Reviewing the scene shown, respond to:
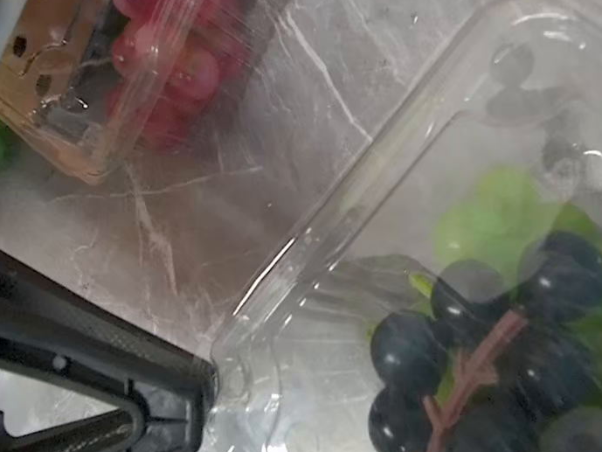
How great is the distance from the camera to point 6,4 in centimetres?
15.3

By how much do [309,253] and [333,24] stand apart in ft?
0.276

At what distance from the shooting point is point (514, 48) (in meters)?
0.187

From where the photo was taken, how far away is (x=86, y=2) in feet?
0.694

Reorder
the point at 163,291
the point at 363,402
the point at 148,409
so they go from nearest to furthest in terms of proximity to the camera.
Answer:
the point at 148,409, the point at 363,402, the point at 163,291

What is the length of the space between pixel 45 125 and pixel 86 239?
101 mm

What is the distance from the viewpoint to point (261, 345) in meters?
0.227

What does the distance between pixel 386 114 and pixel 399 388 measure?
104 mm

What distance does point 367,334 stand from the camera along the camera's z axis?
20.1cm

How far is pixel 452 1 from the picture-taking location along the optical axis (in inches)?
7.96

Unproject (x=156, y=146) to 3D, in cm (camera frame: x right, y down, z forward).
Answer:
(-6.4, -3.4, 27.1)

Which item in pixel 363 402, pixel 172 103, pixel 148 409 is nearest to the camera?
pixel 148 409

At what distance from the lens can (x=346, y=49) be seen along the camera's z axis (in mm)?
225

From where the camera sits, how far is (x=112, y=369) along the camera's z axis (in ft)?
0.433

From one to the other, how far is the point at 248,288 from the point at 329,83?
0.266 feet

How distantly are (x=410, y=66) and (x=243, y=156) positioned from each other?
0.078m

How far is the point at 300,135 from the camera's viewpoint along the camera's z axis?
0.231 meters

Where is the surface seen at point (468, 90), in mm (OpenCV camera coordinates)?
(57, -43, 194)

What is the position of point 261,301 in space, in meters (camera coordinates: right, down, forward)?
(-0.014, 0.027, 0.230)

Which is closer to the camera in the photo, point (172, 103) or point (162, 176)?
point (172, 103)

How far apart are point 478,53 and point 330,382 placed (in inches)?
4.60

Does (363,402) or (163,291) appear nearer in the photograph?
(363,402)

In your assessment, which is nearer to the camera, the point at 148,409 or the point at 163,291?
the point at 148,409
